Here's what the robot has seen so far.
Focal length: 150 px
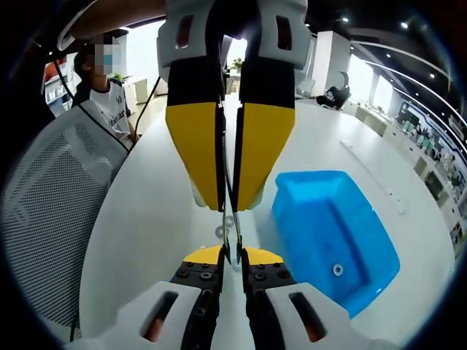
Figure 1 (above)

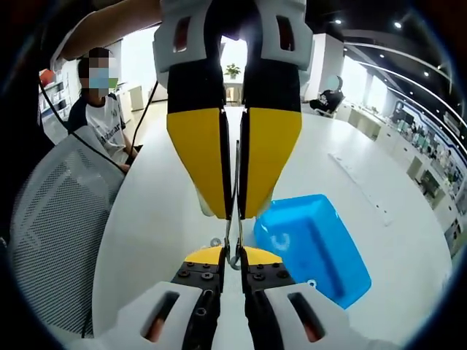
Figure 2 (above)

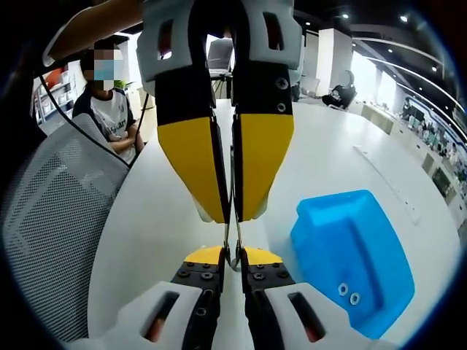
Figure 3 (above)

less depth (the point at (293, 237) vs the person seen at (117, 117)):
the point at (293, 237)
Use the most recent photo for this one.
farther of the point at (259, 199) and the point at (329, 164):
the point at (329, 164)
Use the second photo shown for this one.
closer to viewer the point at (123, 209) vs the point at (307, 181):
the point at (123, 209)
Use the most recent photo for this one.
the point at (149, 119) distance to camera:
9 ft
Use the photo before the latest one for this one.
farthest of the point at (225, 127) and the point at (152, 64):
the point at (152, 64)
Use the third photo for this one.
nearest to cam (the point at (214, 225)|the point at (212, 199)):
the point at (212, 199)
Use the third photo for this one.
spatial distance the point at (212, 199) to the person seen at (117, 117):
3 ft
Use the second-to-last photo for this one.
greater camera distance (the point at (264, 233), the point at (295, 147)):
the point at (295, 147)
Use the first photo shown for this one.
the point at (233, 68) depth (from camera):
8 ft
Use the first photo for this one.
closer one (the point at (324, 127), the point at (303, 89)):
the point at (324, 127)
